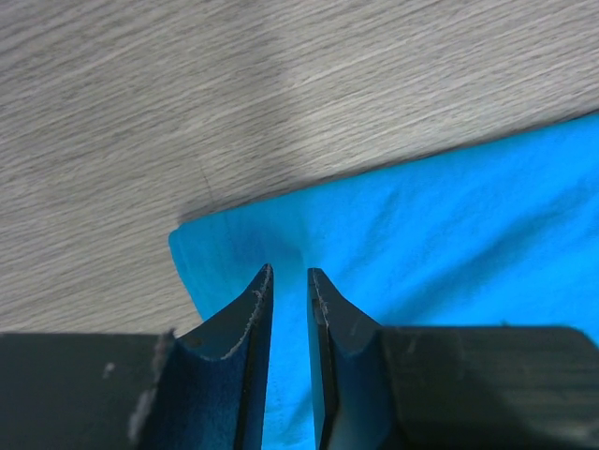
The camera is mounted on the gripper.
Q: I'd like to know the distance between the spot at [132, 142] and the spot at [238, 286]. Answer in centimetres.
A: 7.6 cm
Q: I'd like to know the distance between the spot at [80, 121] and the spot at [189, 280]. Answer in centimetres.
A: 8.0 cm
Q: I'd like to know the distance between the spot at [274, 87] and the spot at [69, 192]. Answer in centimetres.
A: 9.9 cm
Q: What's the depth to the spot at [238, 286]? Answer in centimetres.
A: 16.5 cm
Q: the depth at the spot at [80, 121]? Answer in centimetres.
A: 14.9 cm
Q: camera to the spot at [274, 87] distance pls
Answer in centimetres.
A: 14.7 cm
